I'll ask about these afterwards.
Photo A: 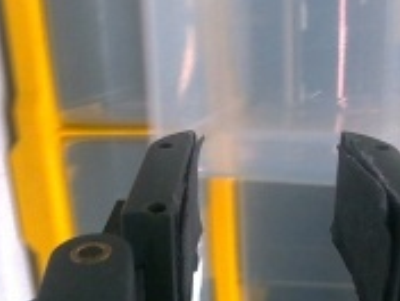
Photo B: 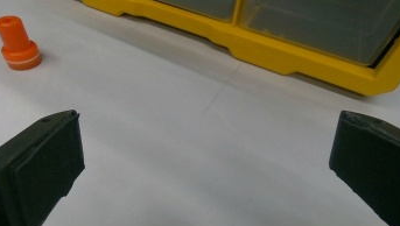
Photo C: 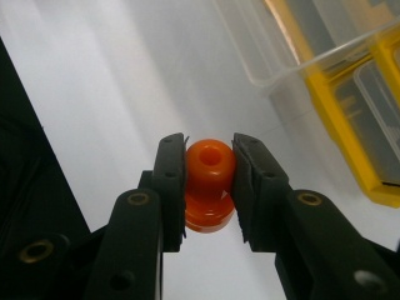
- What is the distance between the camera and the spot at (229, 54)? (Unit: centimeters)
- 32.0 cm
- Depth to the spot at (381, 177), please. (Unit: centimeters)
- 27.9 cm
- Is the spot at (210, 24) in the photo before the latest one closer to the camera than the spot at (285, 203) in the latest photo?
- no
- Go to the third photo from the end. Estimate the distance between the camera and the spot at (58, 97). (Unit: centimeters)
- 26.2 cm
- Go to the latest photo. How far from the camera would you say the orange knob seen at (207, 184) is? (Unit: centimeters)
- 9.7 cm
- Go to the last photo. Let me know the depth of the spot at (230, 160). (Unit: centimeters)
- 10.0 cm
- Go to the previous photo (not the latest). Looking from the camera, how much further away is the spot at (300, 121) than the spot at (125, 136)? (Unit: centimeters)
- 2.9 cm
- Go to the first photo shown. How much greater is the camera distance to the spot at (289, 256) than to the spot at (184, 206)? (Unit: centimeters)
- 16.8 cm
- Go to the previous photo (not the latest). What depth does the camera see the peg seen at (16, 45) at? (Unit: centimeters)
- 18.6 cm
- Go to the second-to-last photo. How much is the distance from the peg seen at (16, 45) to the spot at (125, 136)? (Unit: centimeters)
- 11.8 cm
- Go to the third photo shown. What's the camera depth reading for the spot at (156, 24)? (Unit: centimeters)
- 32.1 cm
